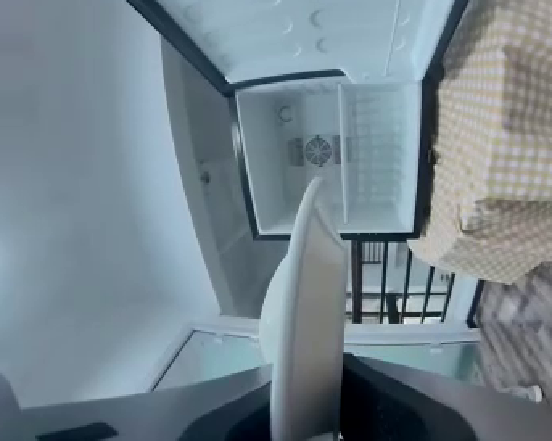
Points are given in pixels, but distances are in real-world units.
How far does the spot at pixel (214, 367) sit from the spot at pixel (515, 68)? about 225.8 centimetres
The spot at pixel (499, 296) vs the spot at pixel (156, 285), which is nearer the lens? the spot at pixel (499, 296)
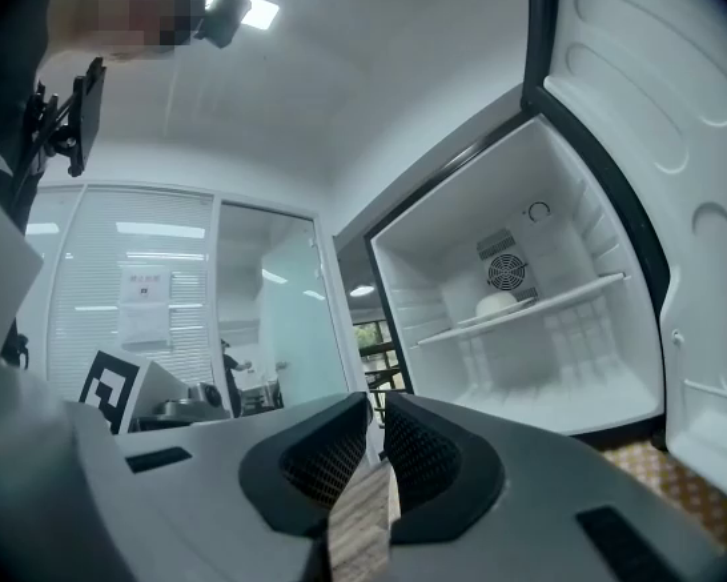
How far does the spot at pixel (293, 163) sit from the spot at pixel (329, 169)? about 43.5 centimetres
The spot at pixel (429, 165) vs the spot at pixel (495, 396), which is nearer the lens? the spot at pixel (495, 396)
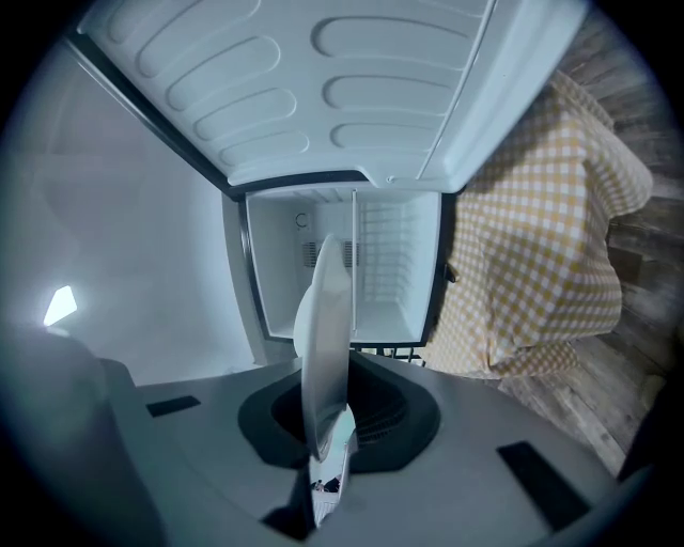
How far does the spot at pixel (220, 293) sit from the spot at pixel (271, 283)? about 151.9 centimetres
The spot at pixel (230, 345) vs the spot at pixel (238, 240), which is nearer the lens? the spot at pixel (238, 240)
